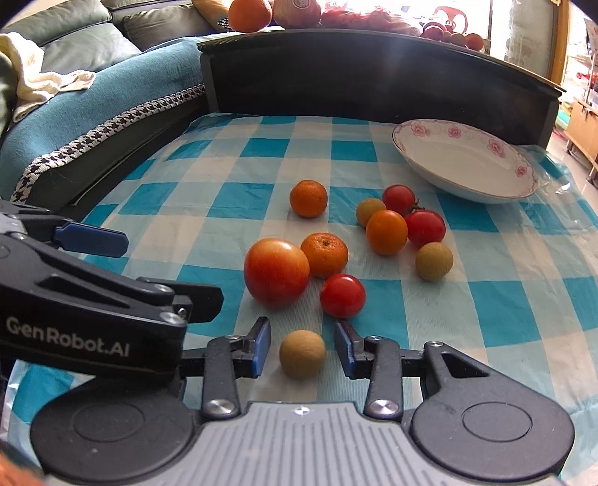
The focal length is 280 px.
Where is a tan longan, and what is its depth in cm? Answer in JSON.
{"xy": [302, 353], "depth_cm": 12.5}
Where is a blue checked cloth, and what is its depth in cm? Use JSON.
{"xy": [232, 194], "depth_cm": 25.6}
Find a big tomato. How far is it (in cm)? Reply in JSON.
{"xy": [276, 271], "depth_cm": 15.2}
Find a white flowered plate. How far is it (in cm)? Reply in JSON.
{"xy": [464, 160], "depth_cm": 27.7}
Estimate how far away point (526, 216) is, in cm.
21.8
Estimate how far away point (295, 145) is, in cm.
32.1
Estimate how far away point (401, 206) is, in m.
0.22
